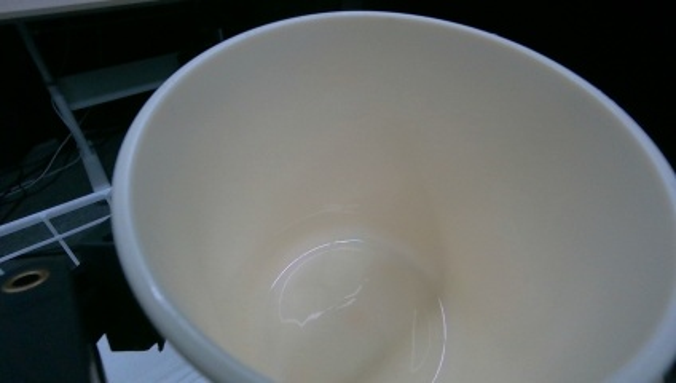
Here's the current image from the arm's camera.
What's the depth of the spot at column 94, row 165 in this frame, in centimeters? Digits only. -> 158.3
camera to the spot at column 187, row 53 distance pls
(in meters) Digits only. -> 1.739
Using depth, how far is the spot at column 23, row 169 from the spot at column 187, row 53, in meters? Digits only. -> 0.925
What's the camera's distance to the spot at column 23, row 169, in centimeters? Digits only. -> 158.0
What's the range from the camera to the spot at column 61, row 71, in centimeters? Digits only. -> 153.8
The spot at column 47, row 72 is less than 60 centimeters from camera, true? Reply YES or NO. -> NO
